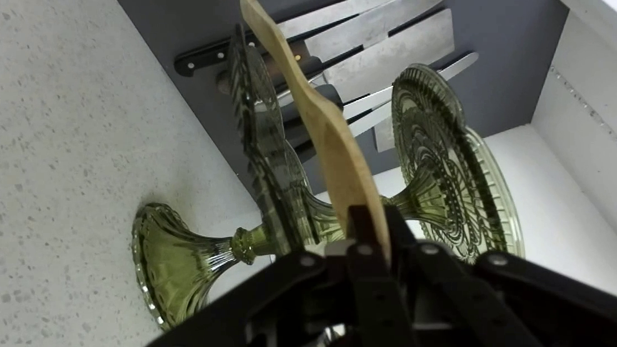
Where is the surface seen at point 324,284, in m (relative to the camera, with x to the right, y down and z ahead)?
(0.005, 0.033, 0.120)

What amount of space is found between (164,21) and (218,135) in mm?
197

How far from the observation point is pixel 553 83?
2.172 ft

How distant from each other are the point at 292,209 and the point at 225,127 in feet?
1.448

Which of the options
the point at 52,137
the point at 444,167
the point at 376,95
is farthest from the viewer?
the point at 376,95

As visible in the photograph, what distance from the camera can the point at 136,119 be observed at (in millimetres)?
355

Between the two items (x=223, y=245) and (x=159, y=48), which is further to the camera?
(x=159, y=48)

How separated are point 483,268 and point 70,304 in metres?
0.189

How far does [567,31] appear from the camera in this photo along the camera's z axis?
591 millimetres

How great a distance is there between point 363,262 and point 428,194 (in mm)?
221

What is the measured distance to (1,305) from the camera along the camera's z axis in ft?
0.520

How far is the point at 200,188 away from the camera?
1.552 feet

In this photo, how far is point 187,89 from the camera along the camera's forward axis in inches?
20.43

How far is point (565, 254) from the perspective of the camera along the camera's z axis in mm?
641

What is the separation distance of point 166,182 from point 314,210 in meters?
0.150

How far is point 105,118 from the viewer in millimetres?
299

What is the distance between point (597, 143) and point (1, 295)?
2.324 ft

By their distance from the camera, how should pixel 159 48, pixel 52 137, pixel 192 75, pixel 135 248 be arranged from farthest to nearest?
pixel 192 75 > pixel 159 48 > pixel 135 248 > pixel 52 137

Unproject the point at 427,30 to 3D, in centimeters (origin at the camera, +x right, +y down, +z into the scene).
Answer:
(15.0, -18.1, 52.5)

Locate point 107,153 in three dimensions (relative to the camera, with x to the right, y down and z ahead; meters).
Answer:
(-0.142, -0.014, 0.283)

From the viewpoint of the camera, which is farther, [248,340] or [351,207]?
[351,207]

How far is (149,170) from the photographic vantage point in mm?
346

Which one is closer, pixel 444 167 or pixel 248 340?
pixel 248 340
